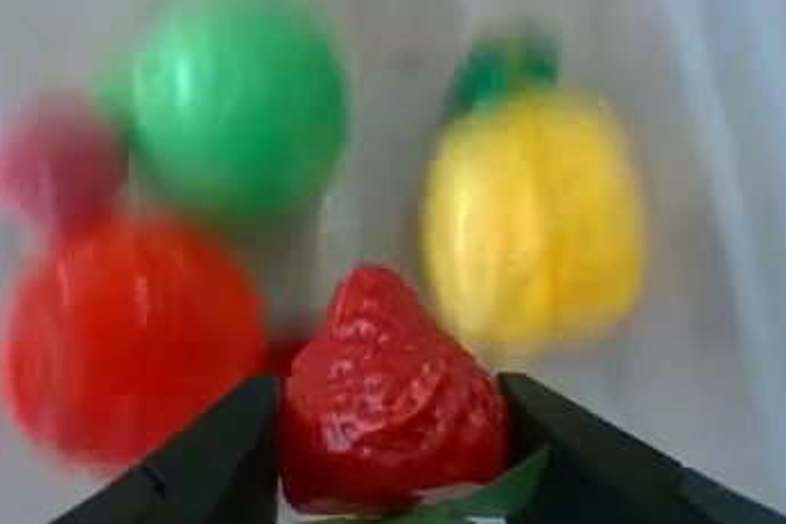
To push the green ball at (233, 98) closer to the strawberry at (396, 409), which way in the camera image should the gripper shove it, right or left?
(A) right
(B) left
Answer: A
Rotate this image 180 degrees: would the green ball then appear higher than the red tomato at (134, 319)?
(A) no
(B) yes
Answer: A
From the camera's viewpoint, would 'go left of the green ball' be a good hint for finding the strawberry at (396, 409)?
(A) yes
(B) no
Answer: B
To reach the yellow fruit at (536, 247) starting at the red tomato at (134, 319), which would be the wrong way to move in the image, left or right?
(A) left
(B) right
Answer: A
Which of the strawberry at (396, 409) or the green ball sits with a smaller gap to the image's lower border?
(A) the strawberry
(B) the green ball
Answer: A
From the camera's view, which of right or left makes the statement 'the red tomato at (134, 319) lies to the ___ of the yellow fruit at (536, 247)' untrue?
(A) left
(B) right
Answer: B
